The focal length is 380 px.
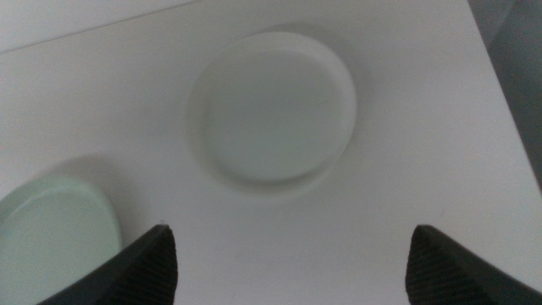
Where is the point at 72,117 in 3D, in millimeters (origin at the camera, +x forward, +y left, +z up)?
(471, 236, 45)

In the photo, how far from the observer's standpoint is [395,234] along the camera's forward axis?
0.35 meters

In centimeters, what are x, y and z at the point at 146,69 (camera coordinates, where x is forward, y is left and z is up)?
(47.4, 14.6, 10.5)

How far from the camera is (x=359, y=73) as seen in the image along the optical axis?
0.41 m

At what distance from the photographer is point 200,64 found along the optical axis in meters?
0.46

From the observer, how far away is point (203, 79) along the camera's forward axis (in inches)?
17.06

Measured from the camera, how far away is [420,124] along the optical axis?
1.245 ft

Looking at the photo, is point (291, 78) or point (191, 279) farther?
point (291, 78)

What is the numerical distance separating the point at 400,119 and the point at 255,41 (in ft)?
0.60

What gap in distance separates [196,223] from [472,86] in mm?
309

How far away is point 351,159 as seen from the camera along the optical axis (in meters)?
0.38

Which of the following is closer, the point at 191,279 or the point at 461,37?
the point at 191,279

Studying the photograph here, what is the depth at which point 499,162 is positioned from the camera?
0.35m

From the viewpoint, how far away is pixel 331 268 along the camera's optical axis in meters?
0.35

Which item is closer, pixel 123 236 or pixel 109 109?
pixel 123 236

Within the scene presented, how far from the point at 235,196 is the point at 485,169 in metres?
0.24

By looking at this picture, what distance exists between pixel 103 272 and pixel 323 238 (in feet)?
0.96

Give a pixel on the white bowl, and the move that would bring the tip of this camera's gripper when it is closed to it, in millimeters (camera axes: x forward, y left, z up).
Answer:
(273, 108), offset (297, -1, 82)
